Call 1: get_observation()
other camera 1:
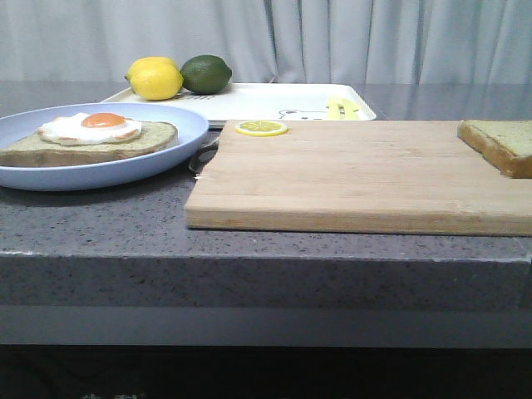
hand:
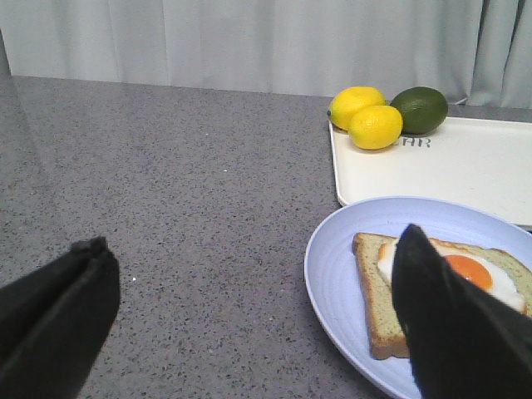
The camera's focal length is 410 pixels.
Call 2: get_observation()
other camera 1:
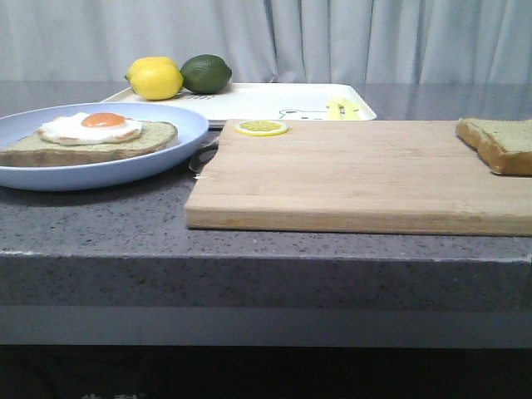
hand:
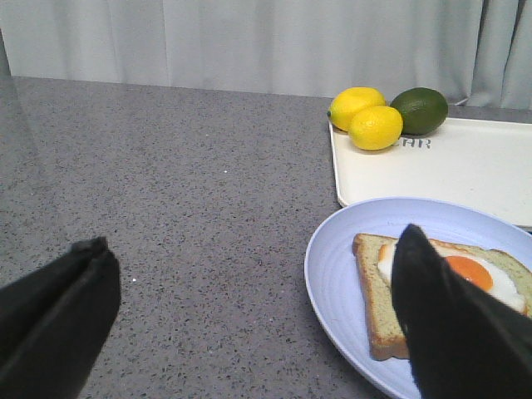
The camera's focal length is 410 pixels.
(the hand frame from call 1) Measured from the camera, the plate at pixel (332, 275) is 0.350 m away.
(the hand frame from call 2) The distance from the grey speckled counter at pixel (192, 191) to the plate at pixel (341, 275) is 0.196 m.
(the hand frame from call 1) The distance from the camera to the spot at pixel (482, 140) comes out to 0.599 m.
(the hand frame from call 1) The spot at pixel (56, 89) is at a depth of 0.707 m.
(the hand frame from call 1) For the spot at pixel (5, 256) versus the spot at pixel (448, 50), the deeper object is the spot at pixel (448, 50).
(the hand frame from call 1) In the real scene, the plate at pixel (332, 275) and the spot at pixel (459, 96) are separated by 0.514 m, point to point.
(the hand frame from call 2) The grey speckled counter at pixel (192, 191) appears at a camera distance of 0.460 m.
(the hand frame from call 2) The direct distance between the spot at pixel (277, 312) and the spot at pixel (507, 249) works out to 0.218 m.
